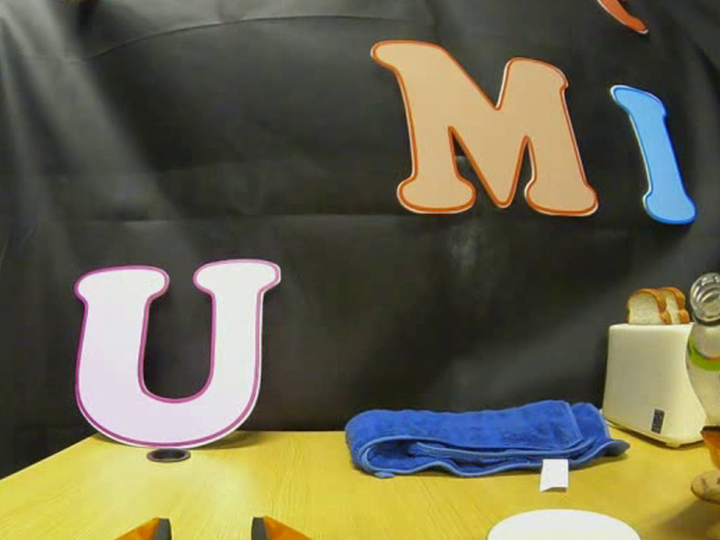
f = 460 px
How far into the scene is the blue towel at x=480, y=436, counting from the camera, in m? 0.517 m
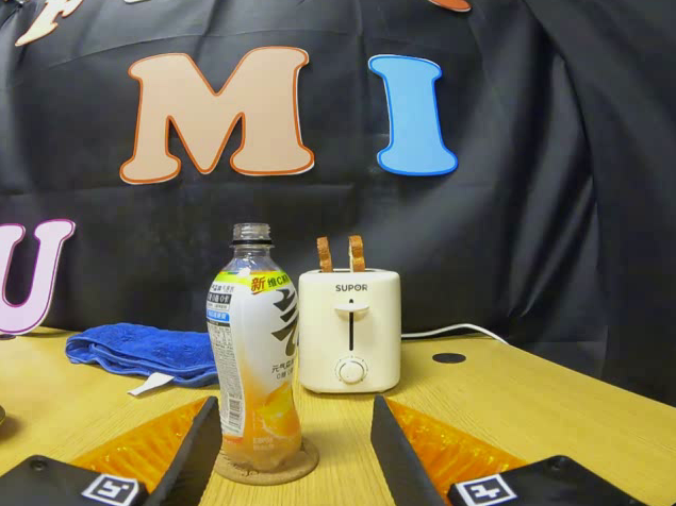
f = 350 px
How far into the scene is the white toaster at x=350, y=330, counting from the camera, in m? 0.394 m
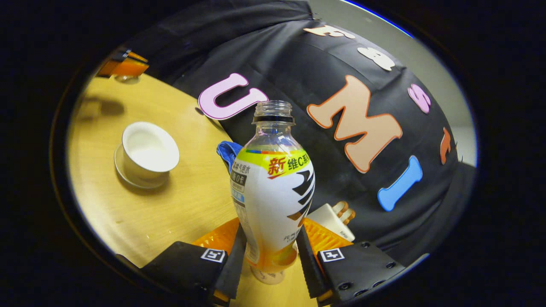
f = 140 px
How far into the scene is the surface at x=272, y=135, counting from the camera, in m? 0.092 m
